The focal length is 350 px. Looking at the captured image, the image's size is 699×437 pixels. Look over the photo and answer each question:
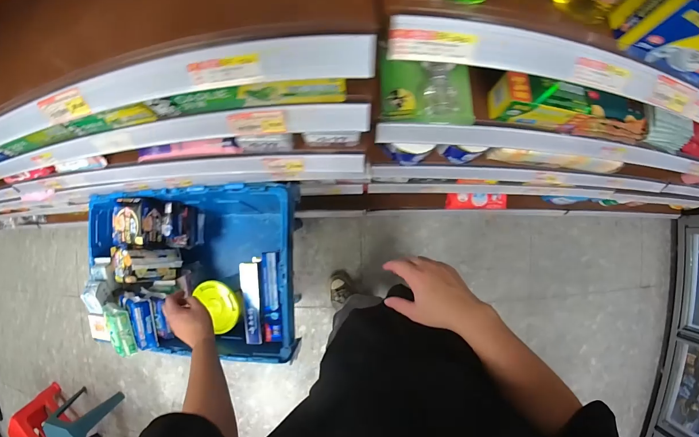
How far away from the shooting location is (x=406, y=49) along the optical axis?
24.2 centimetres

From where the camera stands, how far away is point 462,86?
45.2cm

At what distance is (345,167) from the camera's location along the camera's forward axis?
95.7 centimetres

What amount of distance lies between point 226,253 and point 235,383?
3.017 ft

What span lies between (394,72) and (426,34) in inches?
9.78

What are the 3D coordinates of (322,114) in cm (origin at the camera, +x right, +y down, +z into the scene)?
(-3.2, -12.3, 40.5)

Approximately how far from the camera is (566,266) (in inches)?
61.39

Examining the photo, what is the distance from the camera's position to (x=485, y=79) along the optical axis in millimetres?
477

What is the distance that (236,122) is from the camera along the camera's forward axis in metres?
0.41

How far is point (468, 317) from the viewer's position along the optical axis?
43.5cm

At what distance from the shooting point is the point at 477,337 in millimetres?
426

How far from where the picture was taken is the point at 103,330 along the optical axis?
2.421 feet

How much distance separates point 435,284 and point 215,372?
1.373 ft

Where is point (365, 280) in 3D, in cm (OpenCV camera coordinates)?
(7.7, 28.7, 162.4)

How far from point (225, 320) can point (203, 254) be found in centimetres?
32.3

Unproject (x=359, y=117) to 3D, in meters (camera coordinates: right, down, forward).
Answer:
(0.012, -0.120, 0.404)
